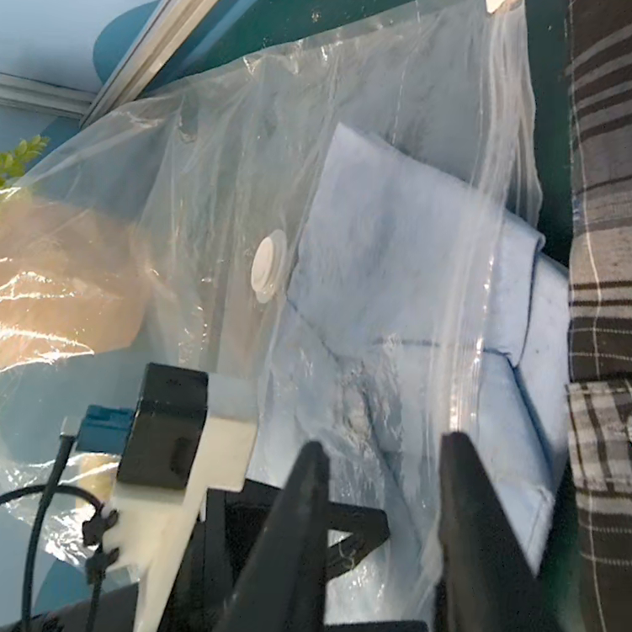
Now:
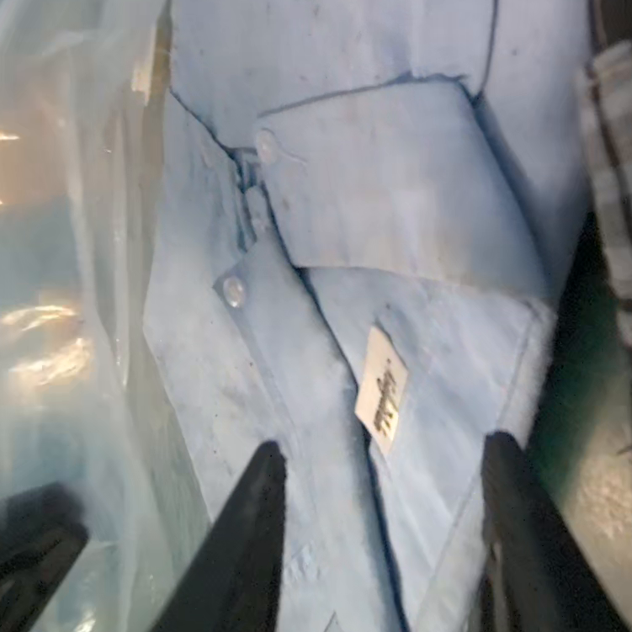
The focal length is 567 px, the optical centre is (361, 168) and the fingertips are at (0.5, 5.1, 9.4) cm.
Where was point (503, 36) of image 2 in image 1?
[531, 341]
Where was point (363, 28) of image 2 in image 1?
[449, 309]
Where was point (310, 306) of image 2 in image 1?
[389, 479]
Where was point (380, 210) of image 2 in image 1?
[454, 422]
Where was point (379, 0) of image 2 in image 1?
[461, 296]
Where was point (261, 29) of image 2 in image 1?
[377, 286]
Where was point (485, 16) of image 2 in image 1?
[522, 328]
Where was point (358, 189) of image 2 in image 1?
[439, 406]
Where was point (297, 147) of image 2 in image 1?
[396, 369]
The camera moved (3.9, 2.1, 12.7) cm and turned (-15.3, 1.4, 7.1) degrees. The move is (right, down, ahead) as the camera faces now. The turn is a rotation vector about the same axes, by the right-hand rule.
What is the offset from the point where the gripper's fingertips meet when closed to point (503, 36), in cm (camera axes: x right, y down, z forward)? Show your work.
Match in image 1: (531, 341)
Lens distortion: small, but non-square pixels can throw off triangulation
Depth by eye: about 11.7 cm
Right of the camera: about 2.9 cm
Down from the camera: about -2.5 cm
From the fingertips = (right, down, depth) - fingertips = (2.9, -2.5, 11.7) - (0.5, 5.1, 9.4) = (2.4, -7.6, 2.3) cm
Is that point where the fingertips would close? no
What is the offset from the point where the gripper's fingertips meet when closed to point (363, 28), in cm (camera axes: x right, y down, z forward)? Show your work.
Match in image 1: (449, 309)
Lens distortion: small, but non-square pixels can throw off triangulation
Depth by eye: about 14.3 cm
Right of the camera: about 0.1 cm
Down from the camera: about -3.3 cm
From the fingertips = (right, down, depth) - fingertips = (0.1, -3.3, 14.3) - (0.5, 5.1, 9.4) = (-0.4, -8.4, 4.9) cm
Is that point where the fingertips would close? no
